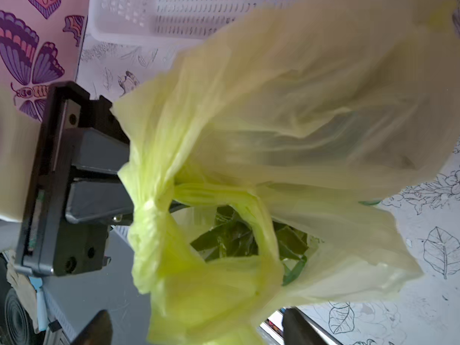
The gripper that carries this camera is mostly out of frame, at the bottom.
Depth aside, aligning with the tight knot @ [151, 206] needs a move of 2 cm left and 4 cm up.
